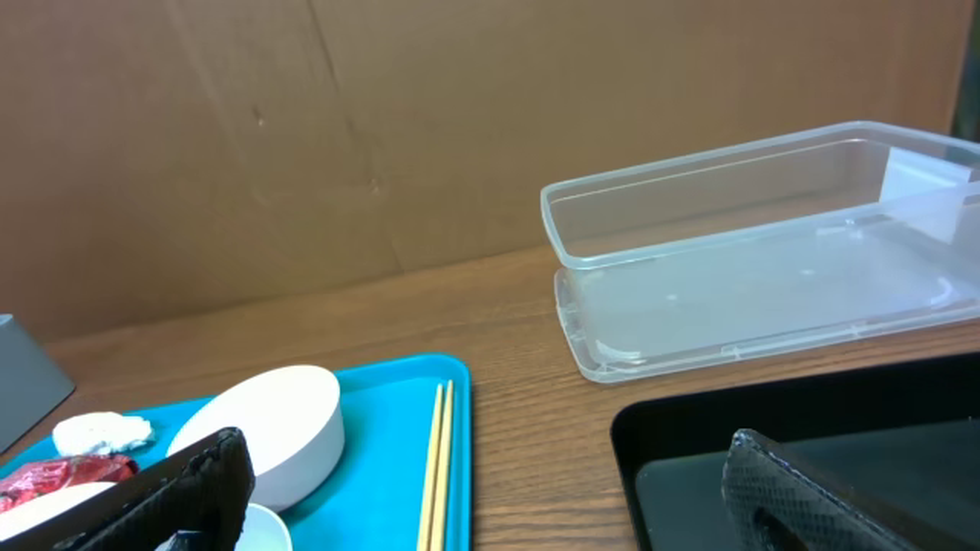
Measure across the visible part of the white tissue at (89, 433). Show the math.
Real size ≈ 8.6 cm
Edge pixels: (52, 435), (152, 430)
Apparent size = sqrt((152 - 52)^2 + (435 - 430)^2) = 100 px
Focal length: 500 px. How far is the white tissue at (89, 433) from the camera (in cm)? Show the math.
Depth = focal length * real size / apparent size = 500 * 8.6 / 100 = 43.0 cm
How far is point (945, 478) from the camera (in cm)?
25.5
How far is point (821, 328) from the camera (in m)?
0.373
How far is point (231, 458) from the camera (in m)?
0.089
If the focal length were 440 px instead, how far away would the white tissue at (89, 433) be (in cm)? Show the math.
Depth = focal length * real size / apparent size = 440 * 8.6 / 100 = 37.8 cm
